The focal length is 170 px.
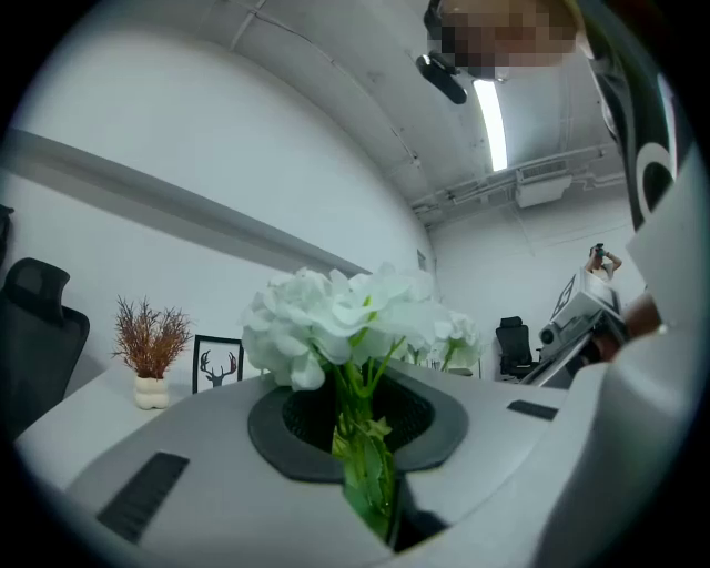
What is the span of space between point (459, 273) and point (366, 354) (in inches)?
125.26

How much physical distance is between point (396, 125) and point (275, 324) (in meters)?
2.393

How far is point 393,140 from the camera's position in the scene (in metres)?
1.613

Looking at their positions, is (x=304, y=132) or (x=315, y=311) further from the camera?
(x=304, y=132)

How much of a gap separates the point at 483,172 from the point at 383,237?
6.923 ft

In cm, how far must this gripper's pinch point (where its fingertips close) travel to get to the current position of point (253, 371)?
82.8

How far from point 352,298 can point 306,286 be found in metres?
0.025

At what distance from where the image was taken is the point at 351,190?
1367 mm

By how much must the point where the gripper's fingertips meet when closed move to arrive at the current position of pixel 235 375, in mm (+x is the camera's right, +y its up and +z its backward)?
(-364, -245, -301)

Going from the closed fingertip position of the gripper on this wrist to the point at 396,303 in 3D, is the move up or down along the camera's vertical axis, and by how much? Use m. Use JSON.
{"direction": "up", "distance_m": 0.040}

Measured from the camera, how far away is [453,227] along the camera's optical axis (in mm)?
2892

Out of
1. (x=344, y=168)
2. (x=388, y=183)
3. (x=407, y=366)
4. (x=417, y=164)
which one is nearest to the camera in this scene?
(x=407, y=366)

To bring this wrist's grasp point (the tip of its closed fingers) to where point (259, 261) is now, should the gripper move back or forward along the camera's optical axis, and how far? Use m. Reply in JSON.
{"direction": "forward", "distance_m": 0.726}

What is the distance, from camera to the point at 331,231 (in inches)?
42.68

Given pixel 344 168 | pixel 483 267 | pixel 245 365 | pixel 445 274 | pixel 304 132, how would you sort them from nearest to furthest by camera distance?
1. pixel 245 365
2. pixel 304 132
3. pixel 344 168
4. pixel 483 267
5. pixel 445 274

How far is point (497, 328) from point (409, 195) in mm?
2450

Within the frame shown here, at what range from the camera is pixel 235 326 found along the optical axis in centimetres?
67.7

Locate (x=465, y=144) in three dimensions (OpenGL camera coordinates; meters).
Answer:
(1.496, 1.765, -1.586)

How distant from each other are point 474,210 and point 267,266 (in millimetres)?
3502

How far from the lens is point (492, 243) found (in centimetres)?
234.4

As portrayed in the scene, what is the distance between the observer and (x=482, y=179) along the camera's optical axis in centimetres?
192.3

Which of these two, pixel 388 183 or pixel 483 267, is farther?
pixel 483 267

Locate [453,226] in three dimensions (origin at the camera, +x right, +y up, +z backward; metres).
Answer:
(1.985, 1.015, -2.898)

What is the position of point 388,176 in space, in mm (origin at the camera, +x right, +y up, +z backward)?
(506, 1384, -2038)

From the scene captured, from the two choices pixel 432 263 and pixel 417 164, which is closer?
pixel 417 164

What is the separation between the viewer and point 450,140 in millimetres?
1579

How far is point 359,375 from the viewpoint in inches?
3.53
